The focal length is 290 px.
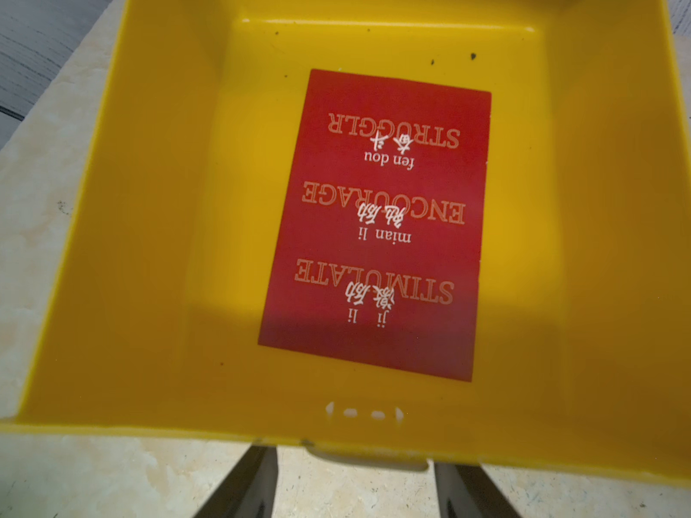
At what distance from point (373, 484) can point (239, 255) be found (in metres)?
0.21

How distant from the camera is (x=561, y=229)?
11.9cm

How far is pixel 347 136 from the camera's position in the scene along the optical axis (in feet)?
0.44

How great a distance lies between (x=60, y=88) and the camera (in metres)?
0.39

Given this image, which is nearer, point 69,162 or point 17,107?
point 69,162

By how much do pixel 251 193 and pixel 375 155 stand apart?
0.06m

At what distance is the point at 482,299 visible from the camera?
0.12 metres

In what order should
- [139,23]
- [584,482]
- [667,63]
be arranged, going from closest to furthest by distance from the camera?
[667,63], [139,23], [584,482]

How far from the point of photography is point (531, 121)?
130mm

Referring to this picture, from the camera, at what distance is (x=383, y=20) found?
0.15 m

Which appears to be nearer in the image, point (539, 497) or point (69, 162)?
point (539, 497)

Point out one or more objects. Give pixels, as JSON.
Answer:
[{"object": "pulled-out yellow drawer", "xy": [130, 269]}]

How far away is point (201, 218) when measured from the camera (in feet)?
0.44

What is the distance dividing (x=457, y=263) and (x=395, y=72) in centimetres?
8.9

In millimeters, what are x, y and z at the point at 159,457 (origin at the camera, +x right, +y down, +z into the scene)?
(-158, 158, 248)

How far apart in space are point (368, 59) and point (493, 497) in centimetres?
16.3

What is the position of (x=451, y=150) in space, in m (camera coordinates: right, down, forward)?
(0.047, -0.044, 0.127)

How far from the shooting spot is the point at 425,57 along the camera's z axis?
0.461 feet
